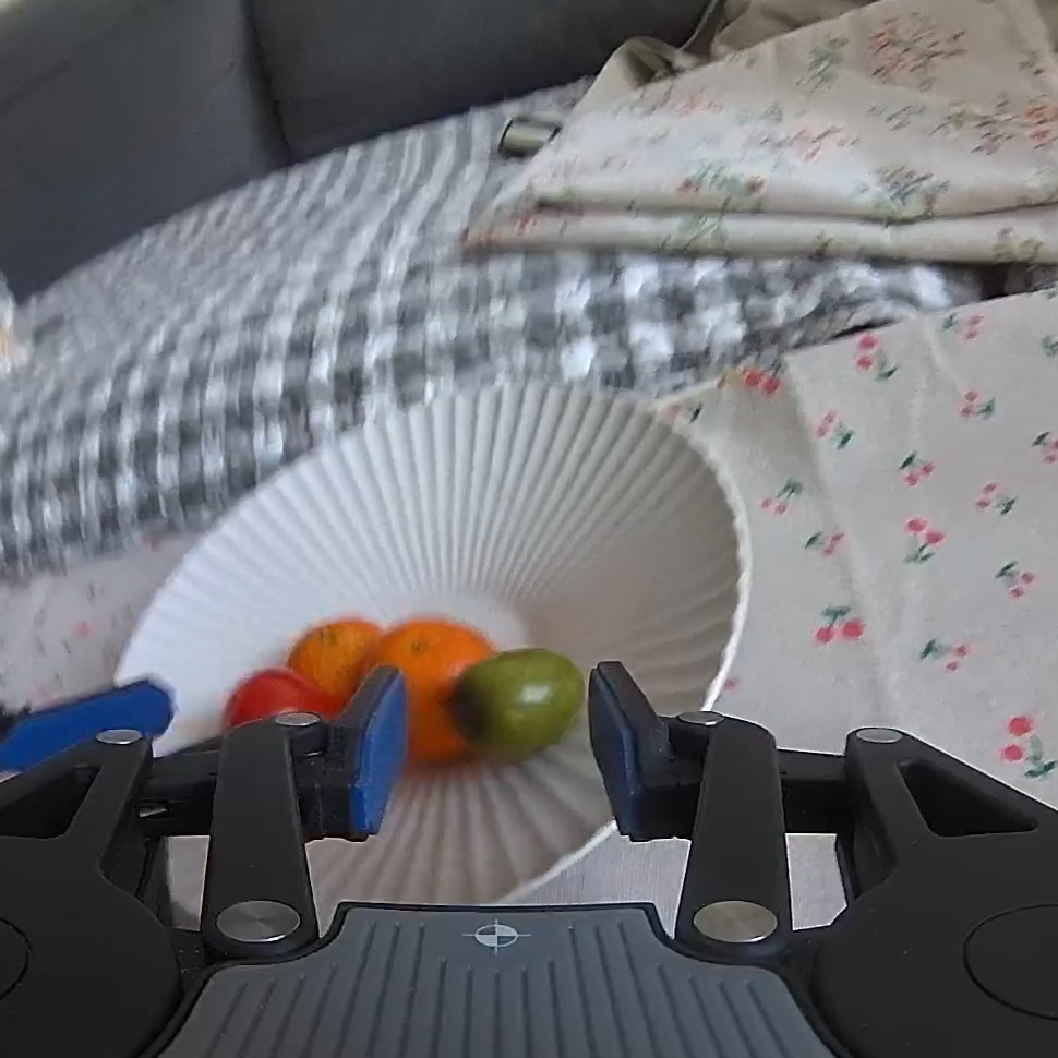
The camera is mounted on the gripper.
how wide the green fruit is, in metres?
0.035 m.

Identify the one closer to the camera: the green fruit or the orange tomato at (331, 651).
The green fruit.

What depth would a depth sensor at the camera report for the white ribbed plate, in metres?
0.280 m.

